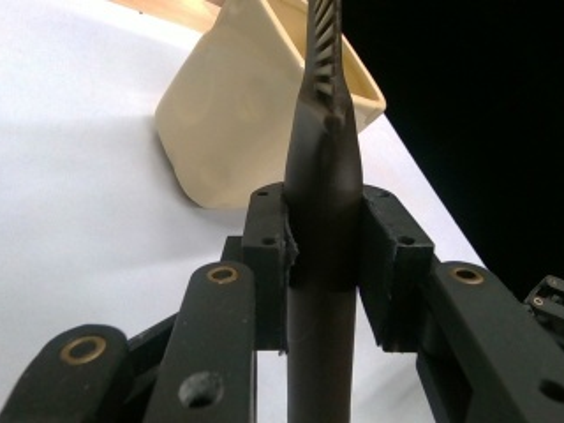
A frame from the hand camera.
Q1. Please report the distance between the lens and pixel [207, 34].
A1. From where the picture was taken, pixel [207, 34] is about 20.4 cm away.

Q2. Please report the distance between the lens and the cup seen at [233, 113].
A2. From where the picture was taken, the cup seen at [233, 113] is about 19.5 cm away.

Q3. Please report the distance between the lens and the comb seen at [325, 166].
A3. From where the picture was taken, the comb seen at [325, 166] is about 9.2 cm away.

Q4. Please report the distance between the lens and pixel [517, 372].
A4. From where the picture was taken, pixel [517, 372] is about 5.1 cm away.

